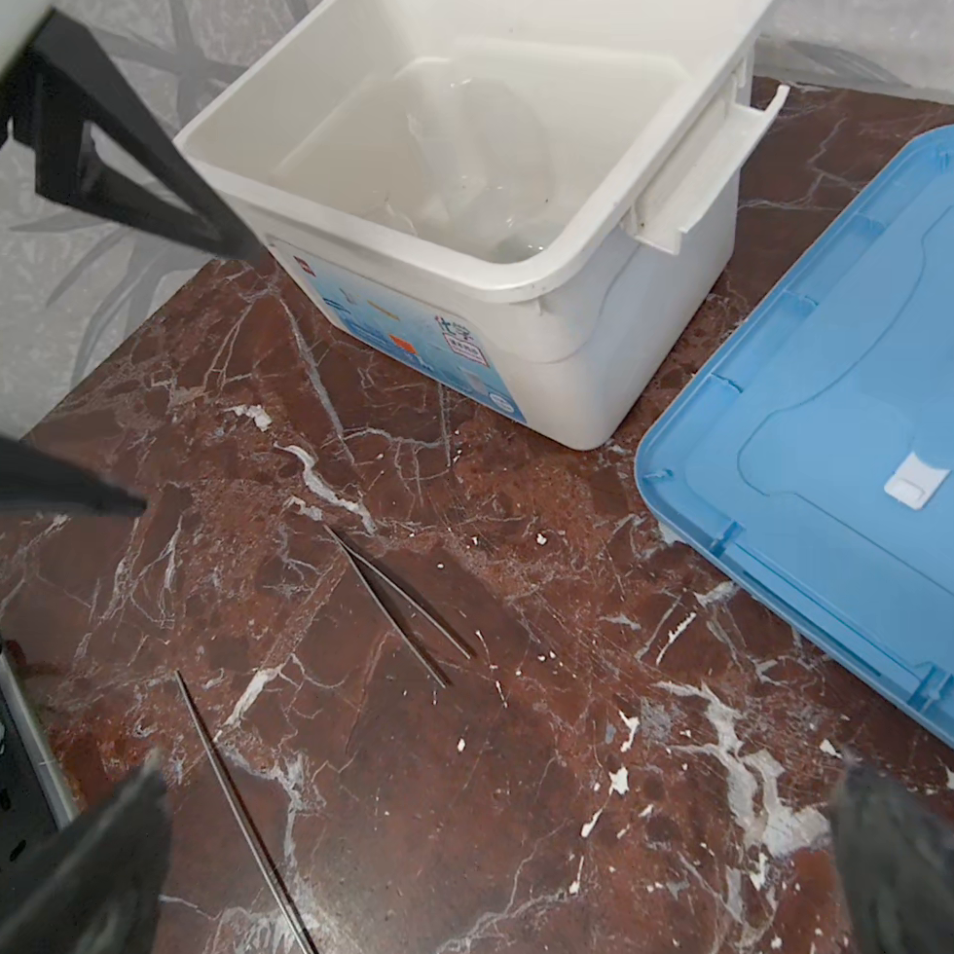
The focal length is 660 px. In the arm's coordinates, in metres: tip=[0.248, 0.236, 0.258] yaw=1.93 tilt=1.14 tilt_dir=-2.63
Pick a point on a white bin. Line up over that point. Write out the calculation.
White bin: pixel (593, 378)
Going straight down, the gripper lands at: (670, 898)
Gap right in the picture ≈ 0.002 m
Gap up in the picture ≈ 0.214 m
Picture right, in the arm's axes = (cos(yaw), sin(yaw)) = (cos(1.93), sin(1.93)) = (-0.352, 0.936)
Picture up, in the arm's axes = (-sin(yaw), cos(yaw)) = (-0.936, -0.352)
Move = gap right * picture right + gap up * picture up = 0.002 * (-0.352, 0.936) + 0.214 * (-0.936, -0.352) = (-0.201, -0.073) m
New position = tip + move = (0.248, 0.236) + (-0.201, -0.073) = (0.047, 0.163) m
Distance to move = sqrt((-0.201)^2 + (-0.073)^2) = 0.214 m
Already lined up (within 0.02 m)? 0.214 >= 0.02, so no
